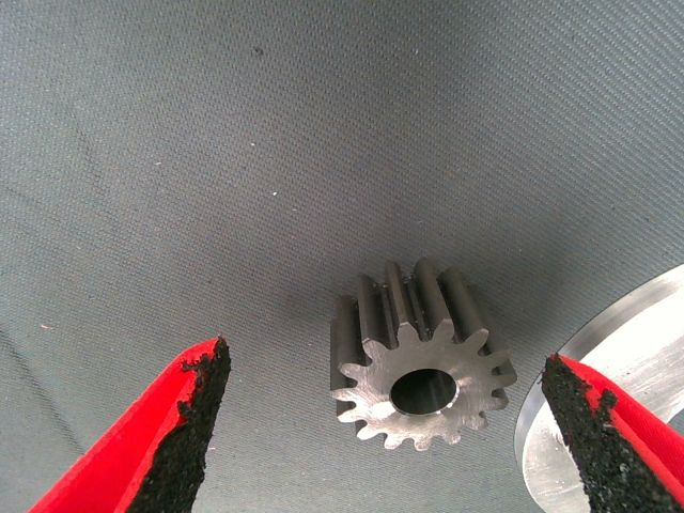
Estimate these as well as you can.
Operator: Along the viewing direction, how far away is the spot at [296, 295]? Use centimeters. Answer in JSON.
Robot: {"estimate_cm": 10.8}
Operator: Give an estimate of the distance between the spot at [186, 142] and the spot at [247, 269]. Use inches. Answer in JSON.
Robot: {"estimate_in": 1.3}
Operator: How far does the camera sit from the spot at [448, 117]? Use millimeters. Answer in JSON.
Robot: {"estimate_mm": 87}
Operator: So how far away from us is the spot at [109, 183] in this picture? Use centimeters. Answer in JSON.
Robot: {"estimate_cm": 9.1}
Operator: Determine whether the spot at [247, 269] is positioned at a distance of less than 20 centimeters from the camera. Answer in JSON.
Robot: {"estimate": true}
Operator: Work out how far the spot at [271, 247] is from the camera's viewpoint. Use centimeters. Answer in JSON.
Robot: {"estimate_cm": 10.0}
